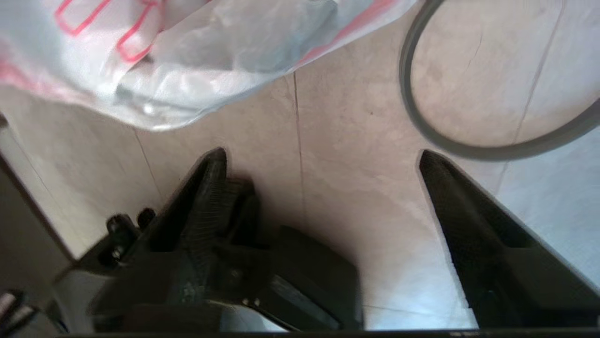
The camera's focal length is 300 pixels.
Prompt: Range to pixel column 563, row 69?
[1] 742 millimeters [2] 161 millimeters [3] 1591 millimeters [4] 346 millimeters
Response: [4]

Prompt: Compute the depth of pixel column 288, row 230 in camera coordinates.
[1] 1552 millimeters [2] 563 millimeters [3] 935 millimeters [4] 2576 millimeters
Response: [2]

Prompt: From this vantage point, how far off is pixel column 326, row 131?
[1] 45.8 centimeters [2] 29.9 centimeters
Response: [1]

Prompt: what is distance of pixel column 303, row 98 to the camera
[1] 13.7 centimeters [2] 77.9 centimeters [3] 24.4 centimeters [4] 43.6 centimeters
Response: [4]

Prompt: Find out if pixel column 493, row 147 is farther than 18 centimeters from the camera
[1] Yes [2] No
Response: [1]

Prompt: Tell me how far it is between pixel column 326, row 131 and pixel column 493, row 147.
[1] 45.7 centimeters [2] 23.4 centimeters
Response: [2]

